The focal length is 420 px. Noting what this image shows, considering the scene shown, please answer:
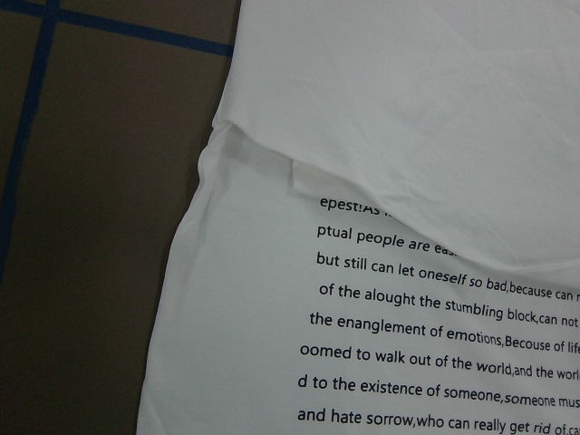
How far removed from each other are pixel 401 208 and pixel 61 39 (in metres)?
0.283

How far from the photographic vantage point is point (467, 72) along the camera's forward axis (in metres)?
0.380

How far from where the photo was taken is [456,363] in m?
0.336

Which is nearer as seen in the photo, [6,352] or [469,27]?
[6,352]

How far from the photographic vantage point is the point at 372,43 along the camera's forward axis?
14.20 inches

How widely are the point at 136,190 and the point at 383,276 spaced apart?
0.196 metres

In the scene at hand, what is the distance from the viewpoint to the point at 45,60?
295mm

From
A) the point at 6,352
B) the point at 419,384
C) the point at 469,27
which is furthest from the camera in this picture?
the point at 469,27

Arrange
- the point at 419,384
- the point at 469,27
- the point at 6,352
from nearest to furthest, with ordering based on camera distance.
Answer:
the point at 6,352
the point at 419,384
the point at 469,27

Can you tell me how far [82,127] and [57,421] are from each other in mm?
195

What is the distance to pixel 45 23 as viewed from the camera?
298 mm

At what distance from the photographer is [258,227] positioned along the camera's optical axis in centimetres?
31.2

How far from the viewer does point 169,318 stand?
0.944ft

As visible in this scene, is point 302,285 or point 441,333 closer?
point 302,285

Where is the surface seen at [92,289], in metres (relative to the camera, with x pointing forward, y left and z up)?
(0.282, 0.132, -0.046)

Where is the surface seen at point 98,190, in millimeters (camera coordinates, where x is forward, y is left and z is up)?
(292, 133, 20)

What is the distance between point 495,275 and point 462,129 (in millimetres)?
130

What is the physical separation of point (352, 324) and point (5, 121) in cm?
28.1

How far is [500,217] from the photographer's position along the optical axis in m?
0.365

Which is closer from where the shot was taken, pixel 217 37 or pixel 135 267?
pixel 135 267

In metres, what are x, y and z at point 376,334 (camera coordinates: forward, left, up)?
(0.321, -0.066, -0.088)

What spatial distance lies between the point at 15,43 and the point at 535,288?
44.9 cm

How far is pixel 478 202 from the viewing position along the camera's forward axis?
362 millimetres
